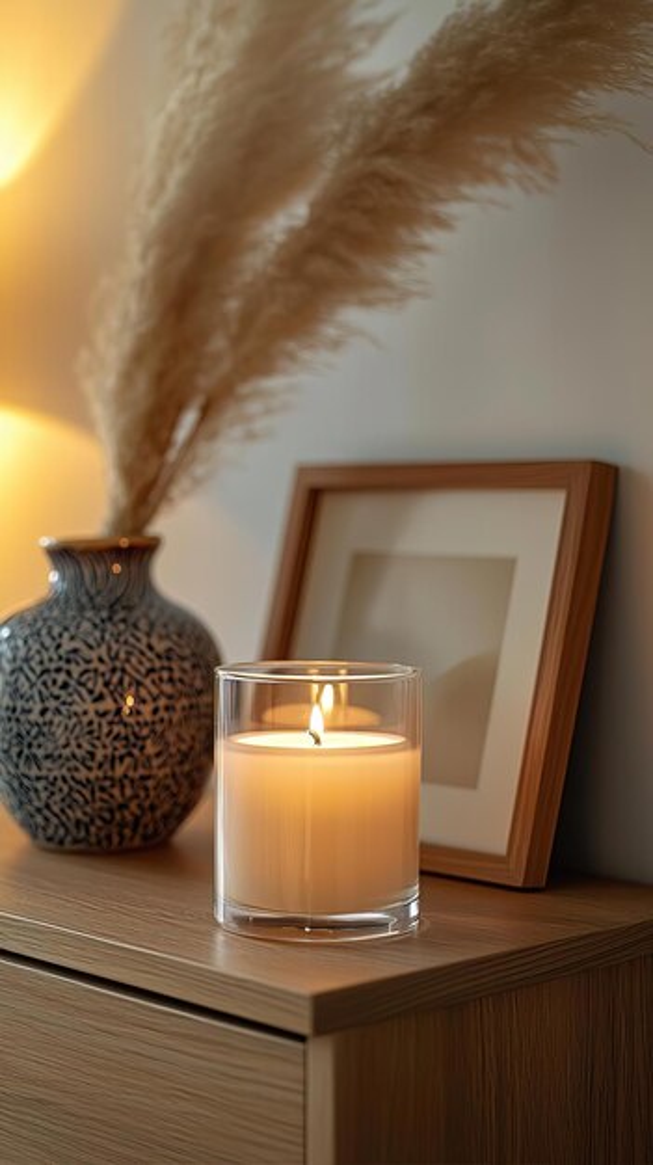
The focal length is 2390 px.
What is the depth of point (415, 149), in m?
1.029
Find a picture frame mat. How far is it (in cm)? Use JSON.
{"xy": [519, 639], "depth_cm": 103.3}
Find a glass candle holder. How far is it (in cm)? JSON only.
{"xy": [317, 801], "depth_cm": 91.3}
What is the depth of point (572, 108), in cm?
101.1
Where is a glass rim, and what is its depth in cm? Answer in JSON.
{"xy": [317, 670], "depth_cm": 96.8}
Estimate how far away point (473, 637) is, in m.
1.055
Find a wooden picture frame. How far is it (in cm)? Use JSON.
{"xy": [557, 615], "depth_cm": 101.9}
